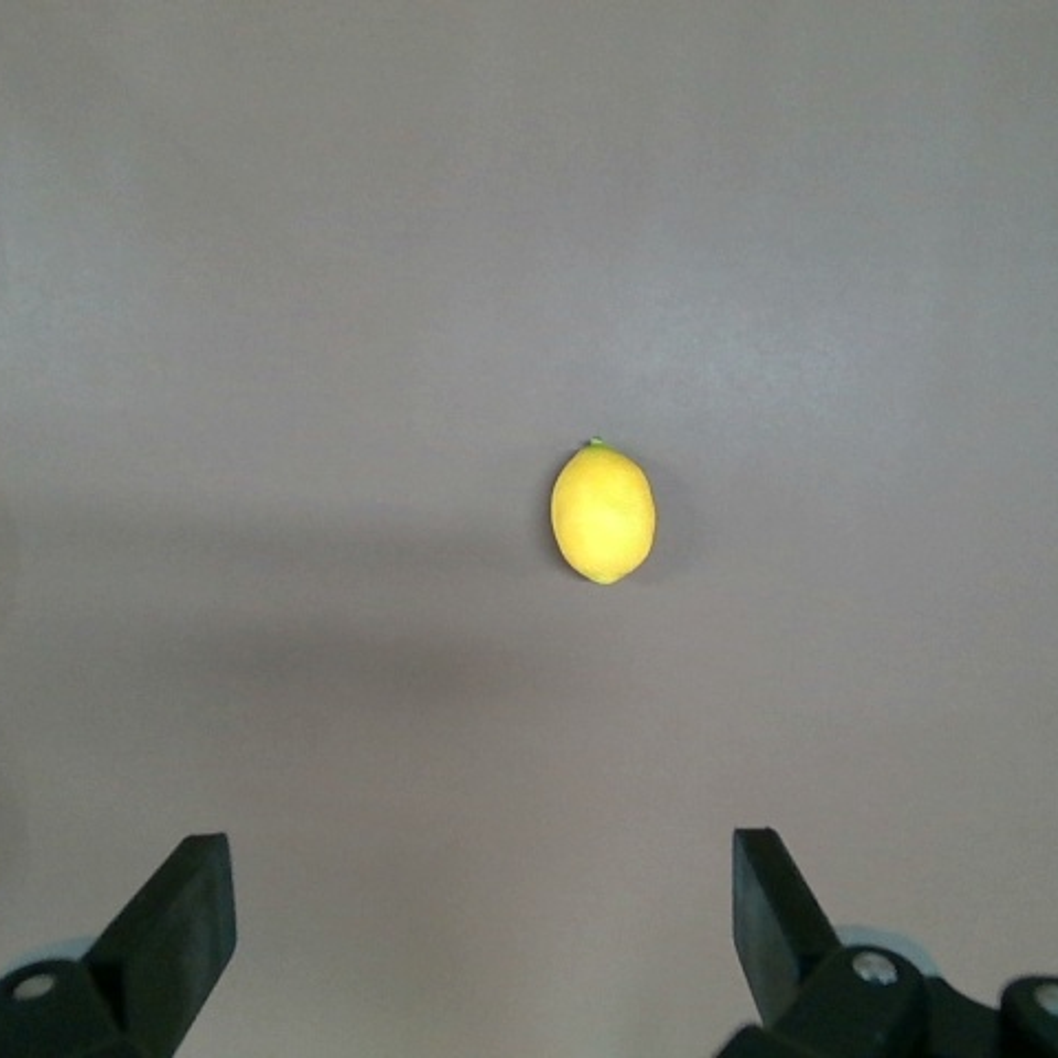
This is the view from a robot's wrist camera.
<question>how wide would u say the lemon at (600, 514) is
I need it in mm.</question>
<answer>Around 75 mm across.</answer>
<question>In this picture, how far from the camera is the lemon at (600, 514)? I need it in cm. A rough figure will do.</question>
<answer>About 51 cm from the camera.</answer>
